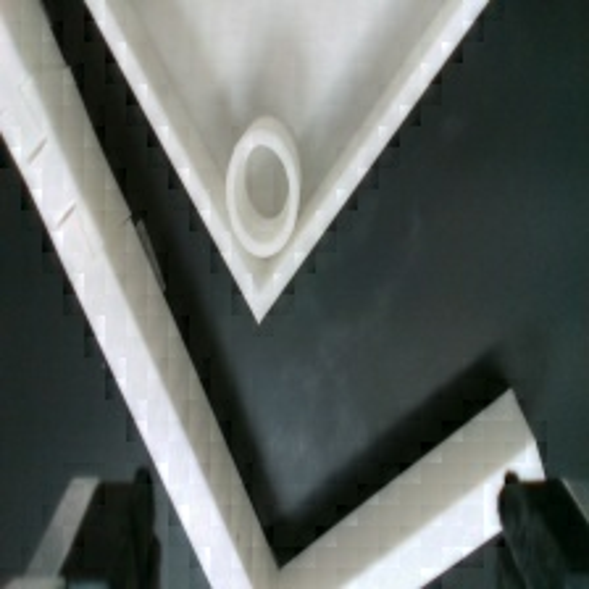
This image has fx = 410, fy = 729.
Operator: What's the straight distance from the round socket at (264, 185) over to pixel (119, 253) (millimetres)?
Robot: 74 millimetres
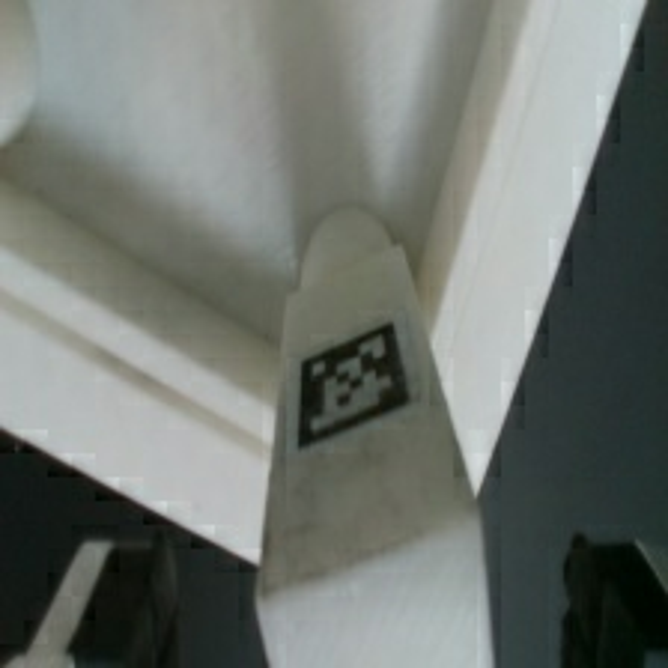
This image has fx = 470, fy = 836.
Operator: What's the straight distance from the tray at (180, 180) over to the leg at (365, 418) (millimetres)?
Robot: 91 millimetres
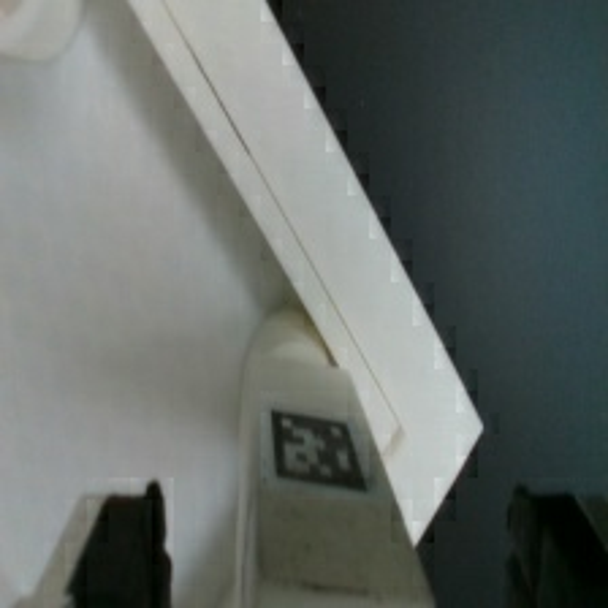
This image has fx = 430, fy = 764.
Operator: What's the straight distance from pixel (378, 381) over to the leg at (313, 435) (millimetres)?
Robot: 44 millimetres
